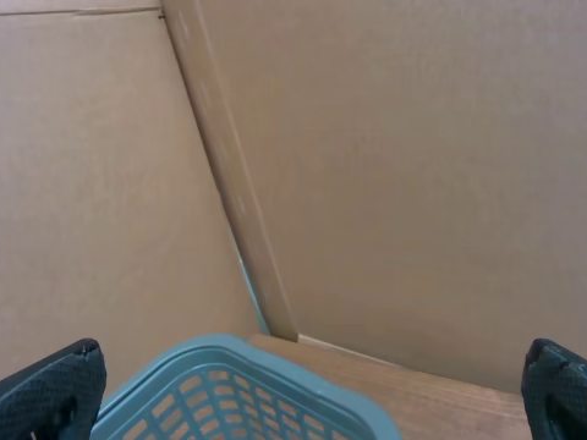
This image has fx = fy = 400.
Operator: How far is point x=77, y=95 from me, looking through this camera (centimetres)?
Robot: 56.0
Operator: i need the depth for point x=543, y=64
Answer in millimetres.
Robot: 399
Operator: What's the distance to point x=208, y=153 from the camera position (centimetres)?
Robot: 78.2
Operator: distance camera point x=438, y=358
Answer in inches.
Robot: 26.9
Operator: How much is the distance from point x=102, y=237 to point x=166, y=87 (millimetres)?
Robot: 282
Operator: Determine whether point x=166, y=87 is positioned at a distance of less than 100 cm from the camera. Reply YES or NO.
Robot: YES.
